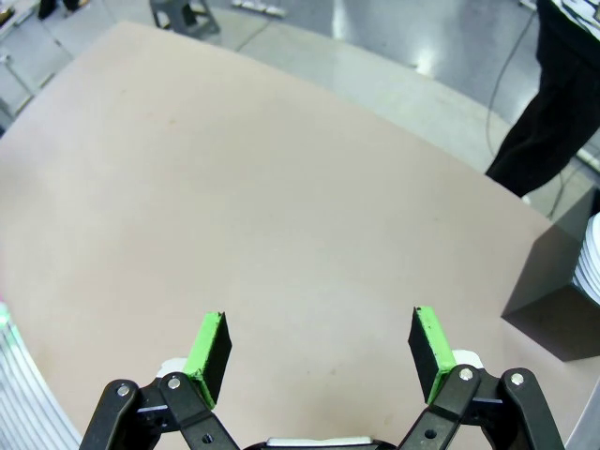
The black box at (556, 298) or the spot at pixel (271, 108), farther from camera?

The spot at pixel (271, 108)

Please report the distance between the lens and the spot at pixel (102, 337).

37.6 centimeters

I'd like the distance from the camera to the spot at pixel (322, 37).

191.0 centimeters

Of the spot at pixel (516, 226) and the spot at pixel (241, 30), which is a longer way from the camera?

The spot at pixel (241, 30)

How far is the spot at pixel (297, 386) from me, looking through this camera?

33.1 centimeters

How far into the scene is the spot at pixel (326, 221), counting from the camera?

40.0 centimeters

